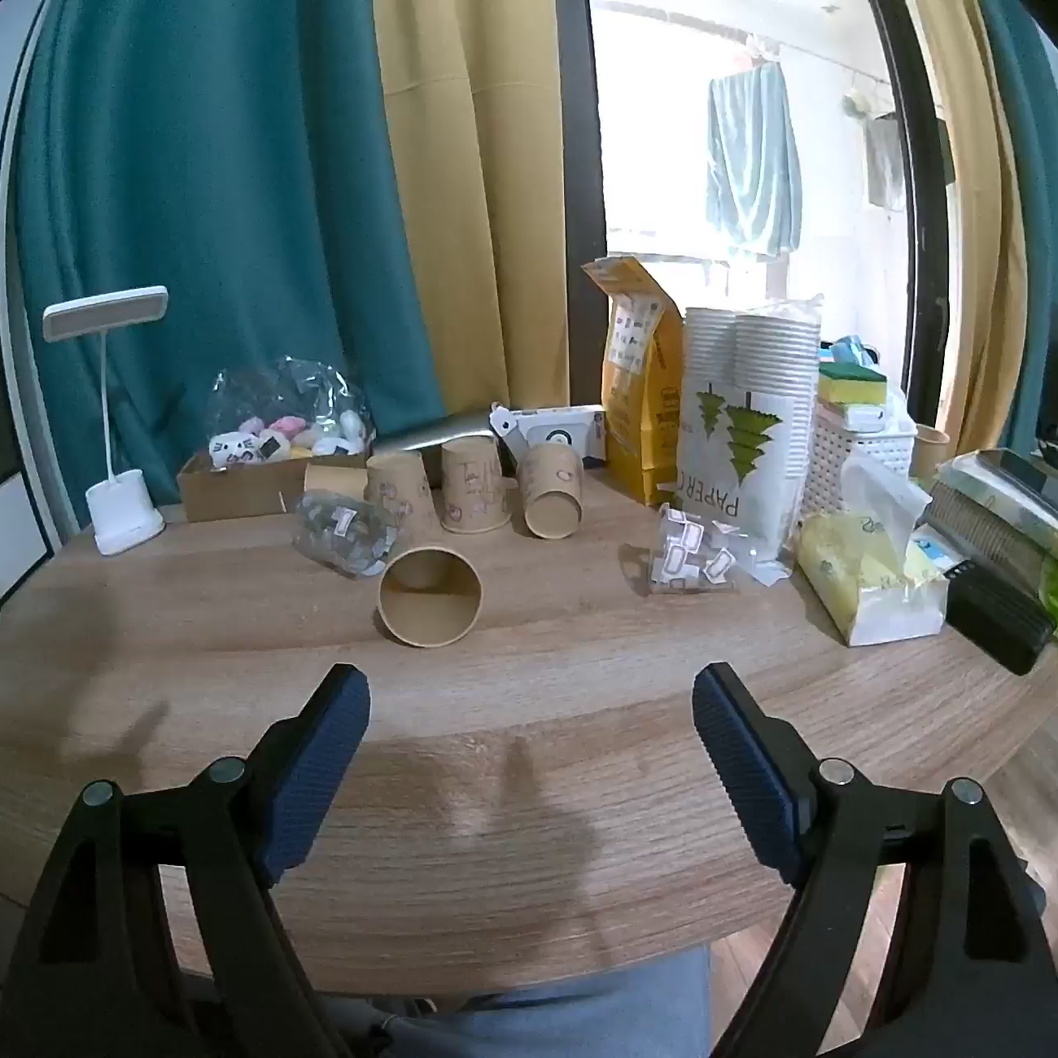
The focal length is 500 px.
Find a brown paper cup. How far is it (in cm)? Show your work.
Pixel: (548, 468)
Opposite edges: (522, 490), (580, 490)
Apparent size = 580 - 522 = 58 px
Real size ≈ 5.4 cm
Distance = focal length * real size / apparent size = 500 * 5.4 / 58 = 46.6 cm
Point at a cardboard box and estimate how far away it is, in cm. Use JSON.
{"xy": [644, 343], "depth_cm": 47.1}
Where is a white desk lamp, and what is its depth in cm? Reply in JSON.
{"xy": [124, 516], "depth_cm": 49.4}
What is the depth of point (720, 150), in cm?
122.4
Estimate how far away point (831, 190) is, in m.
1.154
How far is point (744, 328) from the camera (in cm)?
35.3
